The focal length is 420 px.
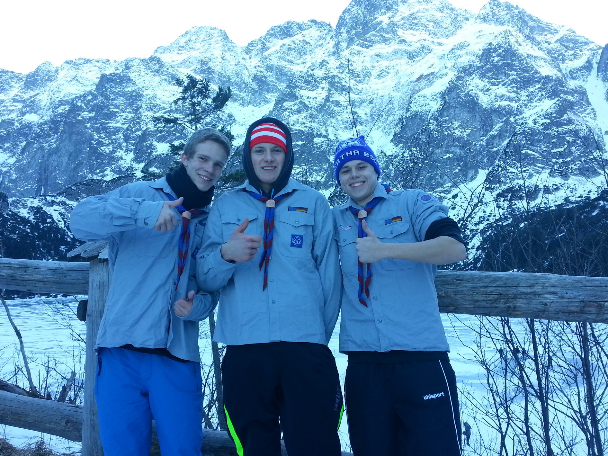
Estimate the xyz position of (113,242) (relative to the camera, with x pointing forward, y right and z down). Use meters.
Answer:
(2.23, -1.01, 0.08)

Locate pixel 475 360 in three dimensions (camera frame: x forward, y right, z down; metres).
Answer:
(4.33, 1.75, 1.35)

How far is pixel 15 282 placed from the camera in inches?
105

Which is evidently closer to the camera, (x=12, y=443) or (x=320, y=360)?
(x=320, y=360)

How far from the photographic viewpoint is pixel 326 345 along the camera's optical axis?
199cm

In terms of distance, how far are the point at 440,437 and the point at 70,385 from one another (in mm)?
5515

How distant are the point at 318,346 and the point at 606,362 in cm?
306

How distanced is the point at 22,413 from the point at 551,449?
414 centimetres

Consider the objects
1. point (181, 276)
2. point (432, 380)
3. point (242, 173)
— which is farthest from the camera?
point (242, 173)

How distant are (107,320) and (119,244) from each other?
15.5 inches

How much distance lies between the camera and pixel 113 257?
2.24 meters

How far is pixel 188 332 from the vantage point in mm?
2137

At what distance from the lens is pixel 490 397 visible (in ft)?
33.1

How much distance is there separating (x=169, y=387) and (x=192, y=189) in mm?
988

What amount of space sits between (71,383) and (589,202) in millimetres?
6914

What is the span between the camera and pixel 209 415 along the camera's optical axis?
6.23 metres

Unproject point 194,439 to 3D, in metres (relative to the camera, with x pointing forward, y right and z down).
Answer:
(2.01, -0.52, 1.01)

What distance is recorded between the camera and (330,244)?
209 cm

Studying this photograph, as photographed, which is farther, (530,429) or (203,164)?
(530,429)

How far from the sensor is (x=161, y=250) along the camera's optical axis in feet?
7.03

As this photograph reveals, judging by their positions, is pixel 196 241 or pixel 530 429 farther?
pixel 530 429

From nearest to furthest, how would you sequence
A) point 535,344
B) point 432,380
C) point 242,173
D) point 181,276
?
point 432,380
point 181,276
point 535,344
point 242,173

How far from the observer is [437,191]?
473 cm
